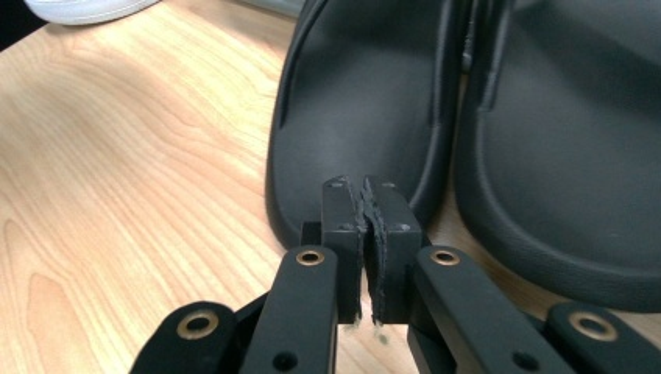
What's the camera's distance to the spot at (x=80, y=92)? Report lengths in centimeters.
Somewhere near 29.4 centimeters.
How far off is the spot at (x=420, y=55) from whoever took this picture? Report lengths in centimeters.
About 17.3 centimeters.
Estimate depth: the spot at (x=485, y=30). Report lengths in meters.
The camera is 0.161 meters from the spot at (x=485, y=30).
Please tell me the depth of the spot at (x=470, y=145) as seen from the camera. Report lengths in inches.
That's 5.2 inches.
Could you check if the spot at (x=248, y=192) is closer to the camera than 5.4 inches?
no
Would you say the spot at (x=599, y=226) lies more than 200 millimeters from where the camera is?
no
